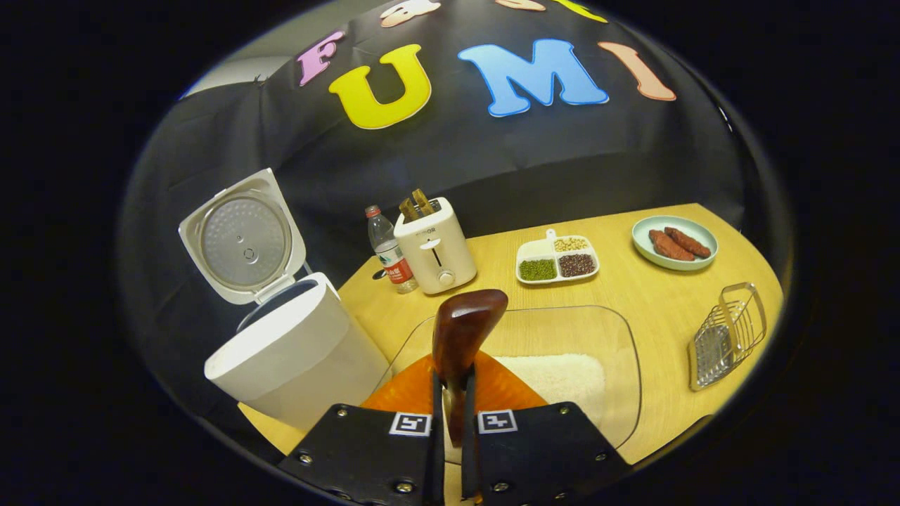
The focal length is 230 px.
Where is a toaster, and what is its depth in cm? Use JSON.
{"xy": [429, 236], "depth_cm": 40.5}
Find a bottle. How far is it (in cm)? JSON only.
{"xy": [382, 241], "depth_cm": 45.9}
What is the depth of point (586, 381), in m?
0.19
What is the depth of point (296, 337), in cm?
17.4
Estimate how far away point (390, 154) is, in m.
0.59
